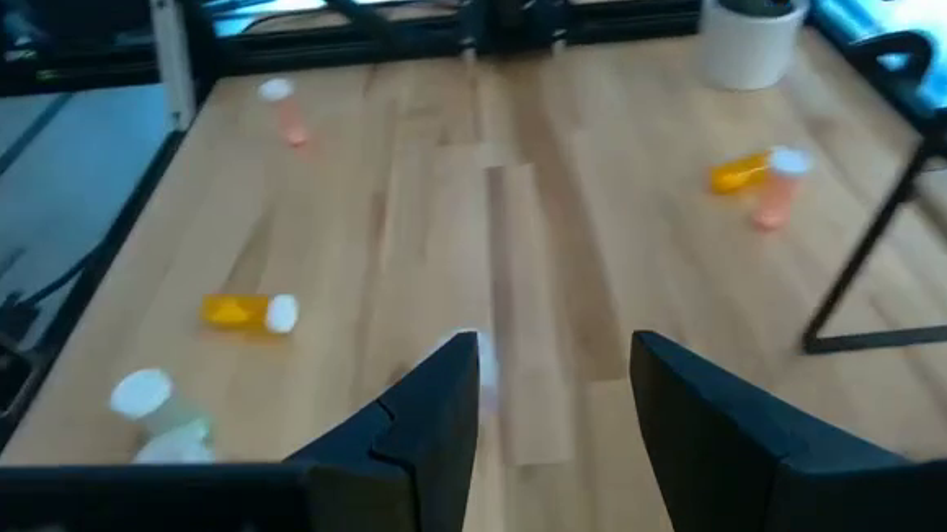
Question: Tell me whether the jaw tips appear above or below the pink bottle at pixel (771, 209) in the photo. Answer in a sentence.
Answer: The jaw tips appear below the pink bottle at pixel (771, 209) in the photo.

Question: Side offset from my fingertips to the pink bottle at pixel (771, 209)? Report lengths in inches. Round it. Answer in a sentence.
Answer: The side-to-side move that centers the gripper on the pink bottle at pixel (771, 209) is 8 in to the right.

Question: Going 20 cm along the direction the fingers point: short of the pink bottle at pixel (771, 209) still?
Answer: Yes

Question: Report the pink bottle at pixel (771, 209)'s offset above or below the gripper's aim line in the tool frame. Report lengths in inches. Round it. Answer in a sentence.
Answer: In the gripper frame, the vertical correction needed to align with the pink bottle at pixel (771, 209) is 2 in down.

